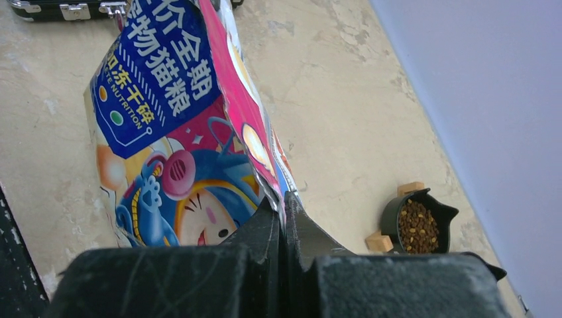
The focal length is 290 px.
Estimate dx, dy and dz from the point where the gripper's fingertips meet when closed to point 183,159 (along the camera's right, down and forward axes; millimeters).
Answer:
(-60, -28, 26)

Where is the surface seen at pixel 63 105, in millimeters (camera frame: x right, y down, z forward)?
(-268, -69, 342)

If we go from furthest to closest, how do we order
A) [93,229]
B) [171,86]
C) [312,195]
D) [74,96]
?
[312,195] > [74,96] > [93,229] > [171,86]

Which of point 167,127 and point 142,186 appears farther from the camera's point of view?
point 142,186

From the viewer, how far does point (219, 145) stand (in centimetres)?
15.5

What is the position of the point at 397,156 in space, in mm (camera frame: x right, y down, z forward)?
(220, -14, 567)

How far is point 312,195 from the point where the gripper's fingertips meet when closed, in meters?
0.32

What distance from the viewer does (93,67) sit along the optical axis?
0.37 metres

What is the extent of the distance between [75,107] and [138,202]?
22.5cm

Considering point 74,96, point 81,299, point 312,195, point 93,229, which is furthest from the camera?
point 312,195

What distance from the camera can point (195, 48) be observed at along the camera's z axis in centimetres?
15.5

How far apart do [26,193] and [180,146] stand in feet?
0.85

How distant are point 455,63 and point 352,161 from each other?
31.5 centimetres

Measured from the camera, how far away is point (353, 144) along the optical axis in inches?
20.62

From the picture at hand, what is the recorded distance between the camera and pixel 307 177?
46.5 cm

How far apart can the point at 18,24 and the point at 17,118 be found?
12.1cm

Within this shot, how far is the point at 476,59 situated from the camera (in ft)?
1.82

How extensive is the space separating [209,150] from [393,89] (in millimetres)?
549

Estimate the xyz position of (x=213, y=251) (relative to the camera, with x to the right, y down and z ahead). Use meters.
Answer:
(-0.009, 0.010, 0.034)

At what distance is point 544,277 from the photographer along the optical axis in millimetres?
591

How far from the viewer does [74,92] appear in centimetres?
35.1

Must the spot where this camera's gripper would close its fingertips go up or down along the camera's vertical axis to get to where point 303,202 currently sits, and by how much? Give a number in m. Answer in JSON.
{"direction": "down", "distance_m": 0.035}

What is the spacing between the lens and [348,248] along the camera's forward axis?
0.47m

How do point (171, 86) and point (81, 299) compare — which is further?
point (171, 86)

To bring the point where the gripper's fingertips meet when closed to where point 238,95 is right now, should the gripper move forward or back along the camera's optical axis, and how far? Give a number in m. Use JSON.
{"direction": "back", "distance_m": 0.021}

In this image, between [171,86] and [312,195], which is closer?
[171,86]

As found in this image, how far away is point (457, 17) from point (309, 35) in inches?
11.55
